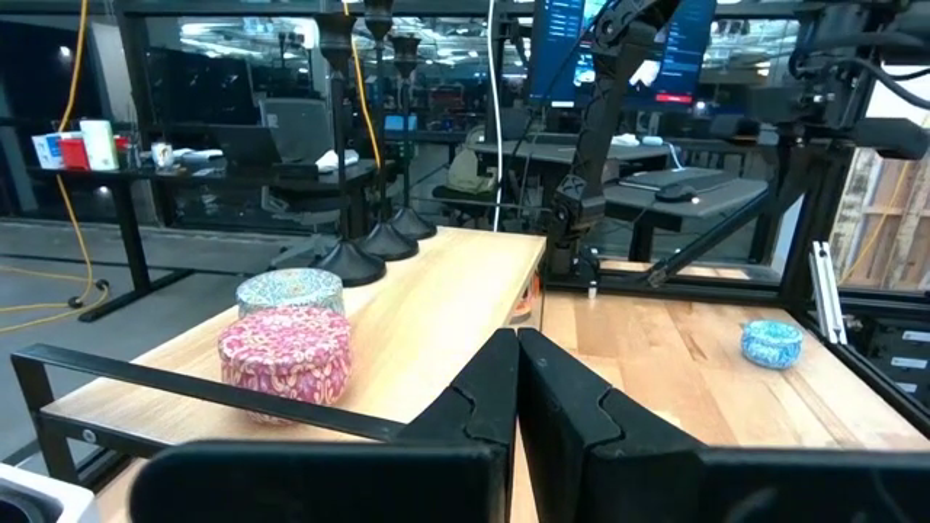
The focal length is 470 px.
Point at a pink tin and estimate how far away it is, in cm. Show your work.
Pixel: (285, 355)
Edge pixels: (220, 336), (351, 362)
Size in the image = √((351 − 220)² + (362 − 336)²) = 134 px
Actual size ≈ 6.3 cm
Depth = focal length × actual size / size in the image = 470 × 6.3 / 134 = 22.1 cm
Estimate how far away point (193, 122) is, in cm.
343.8
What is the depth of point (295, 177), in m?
2.09
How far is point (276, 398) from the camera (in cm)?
20.0
